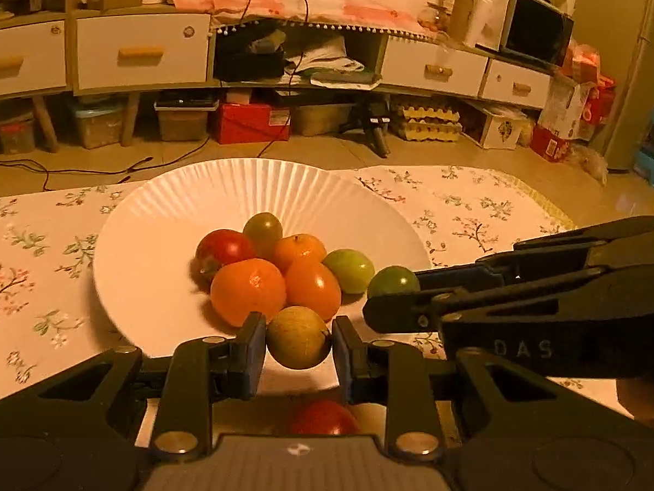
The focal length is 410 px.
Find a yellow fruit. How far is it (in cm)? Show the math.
Pixel: (299, 337)
Opposite edges: (292, 305), (305, 368)
Size in the image = √((305 − 292)² + (368 − 305)²) = 64 px
Real size ≈ 2.4 cm
Depth = focal length × real size ÷ size in the image = 410 × 2.4 ÷ 64 = 15.4 cm
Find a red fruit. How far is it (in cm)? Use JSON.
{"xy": [324, 417], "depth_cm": 17.2}
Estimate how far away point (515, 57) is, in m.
1.388
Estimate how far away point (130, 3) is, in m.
0.889
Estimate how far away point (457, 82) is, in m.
1.354
